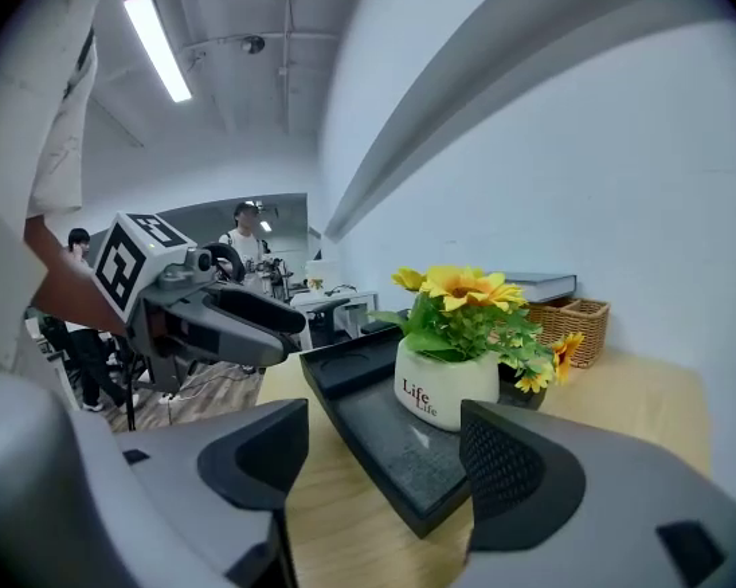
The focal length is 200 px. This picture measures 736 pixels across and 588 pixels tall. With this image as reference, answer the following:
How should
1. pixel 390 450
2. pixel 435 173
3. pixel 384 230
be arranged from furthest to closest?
pixel 384 230, pixel 435 173, pixel 390 450

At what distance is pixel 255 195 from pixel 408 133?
274.0 centimetres

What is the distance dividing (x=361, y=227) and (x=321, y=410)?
159.4 centimetres

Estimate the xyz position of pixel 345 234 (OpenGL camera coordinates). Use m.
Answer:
(-0.254, 0.679, -2.266)

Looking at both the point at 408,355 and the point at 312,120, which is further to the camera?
the point at 312,120

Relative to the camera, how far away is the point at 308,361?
13.67 inches

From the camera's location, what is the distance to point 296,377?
1.186ft

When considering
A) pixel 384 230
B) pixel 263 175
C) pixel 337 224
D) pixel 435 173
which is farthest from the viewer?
pixel 263 175

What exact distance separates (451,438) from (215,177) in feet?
12.370

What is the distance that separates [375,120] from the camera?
74.6 cm

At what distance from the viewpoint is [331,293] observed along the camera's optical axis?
1488 mm

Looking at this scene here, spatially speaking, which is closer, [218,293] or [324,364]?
[218,293]

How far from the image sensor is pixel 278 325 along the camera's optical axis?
0.220 metres

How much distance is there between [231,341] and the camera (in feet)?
0.435

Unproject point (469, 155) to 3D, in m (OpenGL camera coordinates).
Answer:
(0.312, 0.442, -0.527)

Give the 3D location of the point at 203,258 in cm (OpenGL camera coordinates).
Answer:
(-16.3, 3.6, -17.2)

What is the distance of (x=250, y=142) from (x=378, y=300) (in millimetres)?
3213

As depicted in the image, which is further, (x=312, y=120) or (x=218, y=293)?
(x=312, y=120)

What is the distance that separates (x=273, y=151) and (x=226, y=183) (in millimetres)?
856

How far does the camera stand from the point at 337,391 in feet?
0.856

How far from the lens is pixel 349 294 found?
4.775 ft

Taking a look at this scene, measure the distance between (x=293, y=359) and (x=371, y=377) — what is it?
0.797ft

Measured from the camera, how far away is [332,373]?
316 mm
